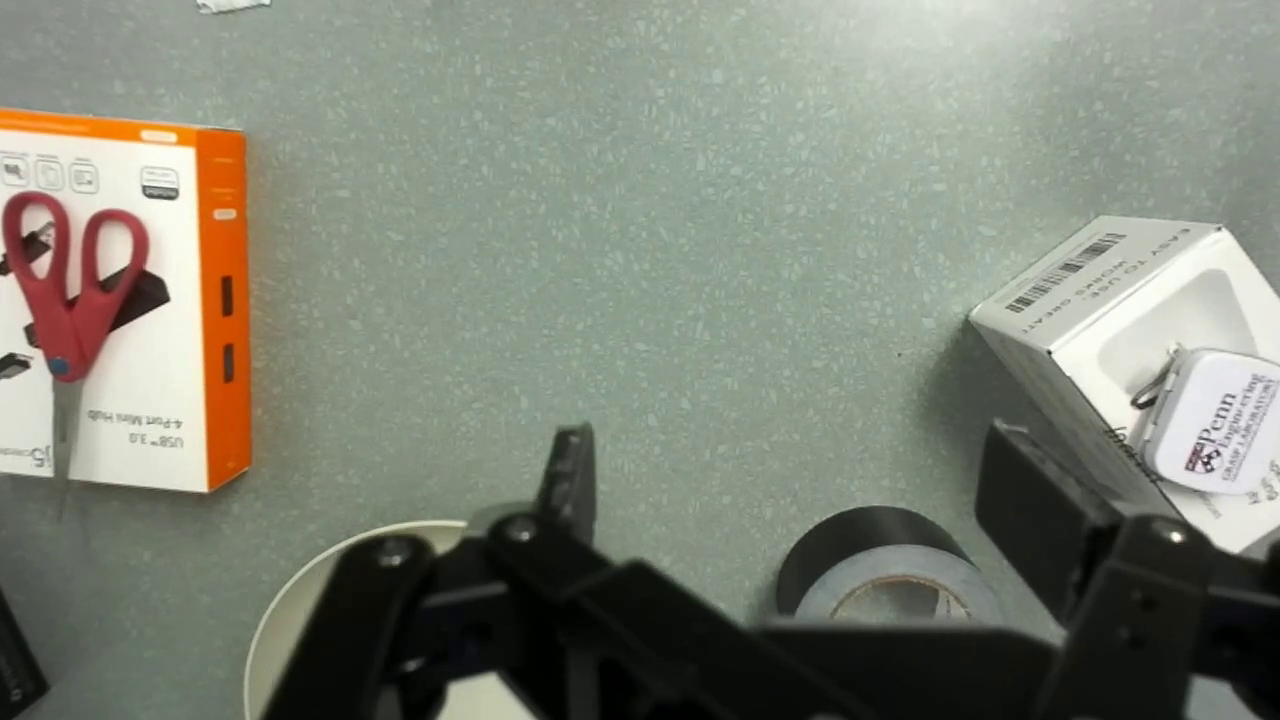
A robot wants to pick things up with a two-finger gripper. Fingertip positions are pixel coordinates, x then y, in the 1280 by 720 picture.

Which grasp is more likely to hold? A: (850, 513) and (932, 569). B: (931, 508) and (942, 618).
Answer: B

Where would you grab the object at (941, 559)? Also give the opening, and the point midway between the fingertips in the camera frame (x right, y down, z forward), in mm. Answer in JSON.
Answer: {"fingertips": [[888, 493], [894, 588]], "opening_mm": 58, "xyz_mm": [139, 100, 411]}

